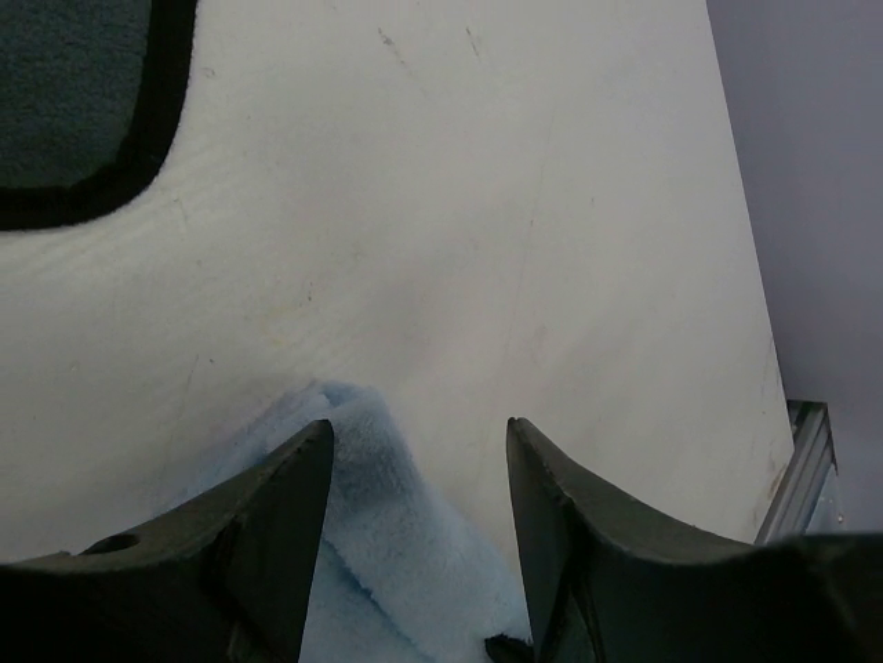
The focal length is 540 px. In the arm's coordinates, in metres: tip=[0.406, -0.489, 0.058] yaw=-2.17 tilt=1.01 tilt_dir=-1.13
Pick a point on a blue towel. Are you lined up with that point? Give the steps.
Blue towel: pixel (411, 586)
Spot straight below the gripper: (360, 409)
Offset right in the image ≈ 0.017 m
Offset up in the image ≈ -0.061 m
Image right, in the arm's axes = (cos(yaw), sin(yaw)) = (cos(-2.17), sin(-2.17)) = (-0.564, -0.826)
Image up, in the arm's axes = (-sin(yaw), cos(yaw)) = (0.826, -0.564)
Move = offset right × image right + offset up × image up = 0.017 × (-0.564, -0.826) + (-0.061) × (0.826, -0.564) = (-0.060, 0.020) m
Goal = tip + move = (0.406, -0.489) + (-0.060, 0.020) = (0.346, -0.469) m
Distance to move = √((-0.060)² + 0.020²) = 0.063 m
Lined up (within 0.02 m)? 0.063 ≥ 0.02, so no
